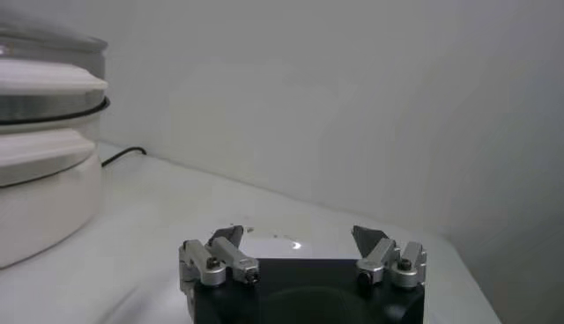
Input: What's the camera depth reading for point (115, 51)?
1) 0.268 m 2) 0.393 m 3) 0.183 m 4) 0.575 m
Output: 4)
Input: how far away is point (419, 35) from the camera in this shot
1) 0.258 m 2) 0.446 m
Output: 2)
Input: the depth at point (23, 116)?
1) 0.243 m 2) 0.058 m 3) 0.094 m 4) 0.151 m
Output: 1)
Input: Tell me the distance between point (107, 306) and point (218, 123).
1) 0.646 m 2) 0.368 m
Output: 2)
Input: Nearer to camera: point (203, 201), or point (107, 306)?
1) point (107, 306) 2) point (203, 201)
Output: 1)
